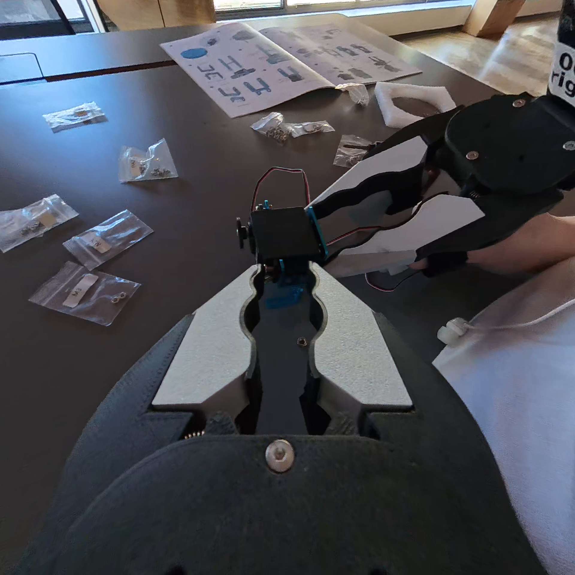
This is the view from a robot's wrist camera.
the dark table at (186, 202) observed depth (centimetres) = 25
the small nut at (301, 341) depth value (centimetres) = 19
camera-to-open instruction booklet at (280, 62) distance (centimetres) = 41
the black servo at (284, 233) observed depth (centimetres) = 15
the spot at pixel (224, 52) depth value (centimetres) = 43
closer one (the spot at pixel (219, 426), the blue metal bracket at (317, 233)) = spot at pixel (219, 426)
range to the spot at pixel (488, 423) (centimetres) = 12
